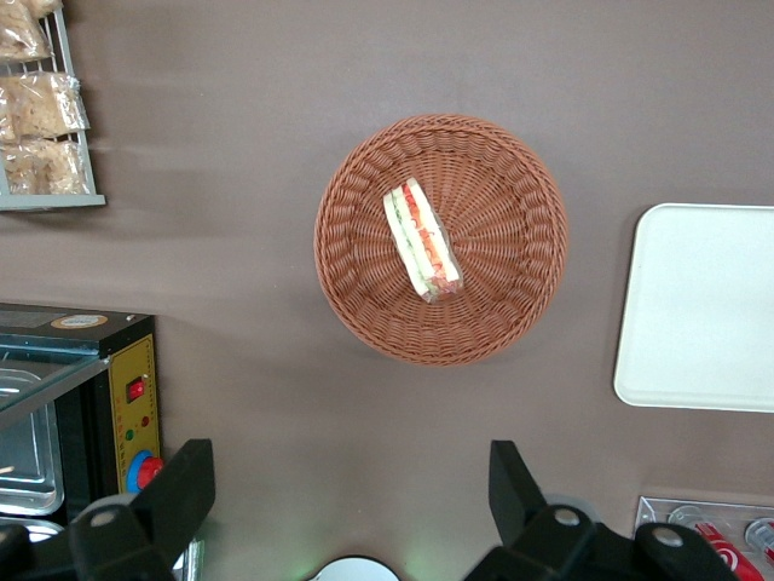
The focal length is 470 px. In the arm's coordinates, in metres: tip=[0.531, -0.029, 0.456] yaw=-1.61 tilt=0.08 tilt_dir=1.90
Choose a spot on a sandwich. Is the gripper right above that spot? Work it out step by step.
Sandwich: pixel (423, 239)
Going straight down, the gripper lands at: (405, 270)
Offset right in the picture ≈ 0.023 m
Offset up in the picture ≈ 0.045 m
Picture right, in the arm's axes = (cos(yaw), sin(yaw)) = (cos(-1.61), sin(-1.61)) = (-0.039, -0.999)
Picture up, in the arm's axes = (-sin(yaw), cos(yaw)) = (0.999, -0.039)
Move = offset right × picture right + offset up × picture up = 0.023 × (-0.039, -0.999) + 0.045 × (0.999, -0.039) = (0.044, -0.025) m
New position = tip + move = (0.531, -0.029) + (0.044, -0.025) = (0.575, -0.054) m
Distance to move = √(0.044² + (-0.025)²) = 0.051 m
Lined up (within 0.02 m)? 0.051 ≥ 0.02, so no
